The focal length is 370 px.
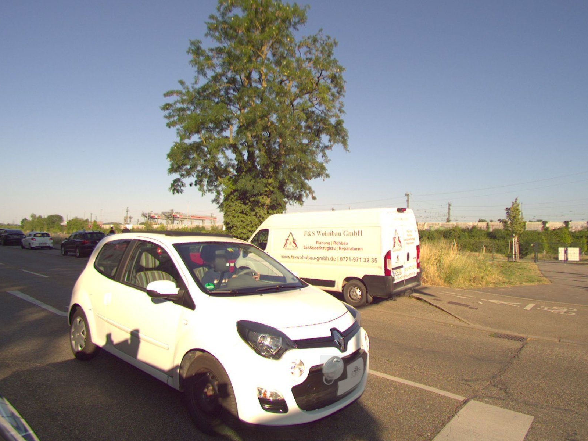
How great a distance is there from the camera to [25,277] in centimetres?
1165

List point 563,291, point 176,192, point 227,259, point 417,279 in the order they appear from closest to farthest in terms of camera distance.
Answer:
point 227,259, point 417,279, point 563,291, point 176,192

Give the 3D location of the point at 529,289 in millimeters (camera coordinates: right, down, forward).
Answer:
(7937, 2269, 12569)

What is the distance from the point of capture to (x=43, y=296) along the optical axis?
26.9 ft

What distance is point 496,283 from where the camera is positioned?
13964mm

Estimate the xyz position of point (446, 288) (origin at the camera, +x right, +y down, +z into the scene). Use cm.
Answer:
(493, 212, 1198)

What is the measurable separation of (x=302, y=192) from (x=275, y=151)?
2.86 metres

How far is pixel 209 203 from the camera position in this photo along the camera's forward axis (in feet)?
83.5

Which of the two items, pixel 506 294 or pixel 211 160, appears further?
pixel 211 160

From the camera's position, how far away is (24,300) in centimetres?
766

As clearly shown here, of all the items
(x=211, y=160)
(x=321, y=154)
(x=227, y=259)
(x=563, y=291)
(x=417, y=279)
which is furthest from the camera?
(x=321, y=154)

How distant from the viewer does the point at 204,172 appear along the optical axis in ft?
82.0

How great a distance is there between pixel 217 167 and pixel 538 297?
17.7 m

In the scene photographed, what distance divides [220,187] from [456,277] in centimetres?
1564

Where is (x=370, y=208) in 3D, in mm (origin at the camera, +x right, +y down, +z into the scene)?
(1968, -302, 9436)

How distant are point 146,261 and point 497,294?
10.6m

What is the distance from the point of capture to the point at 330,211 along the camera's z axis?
9.93 m

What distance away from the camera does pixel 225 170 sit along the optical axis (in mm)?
24441

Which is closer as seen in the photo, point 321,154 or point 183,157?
point 183,157

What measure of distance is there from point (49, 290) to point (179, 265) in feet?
21.2

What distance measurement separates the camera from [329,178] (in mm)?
22177

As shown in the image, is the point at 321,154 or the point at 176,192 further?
the point at 321,154

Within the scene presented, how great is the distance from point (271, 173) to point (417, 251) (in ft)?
41.3
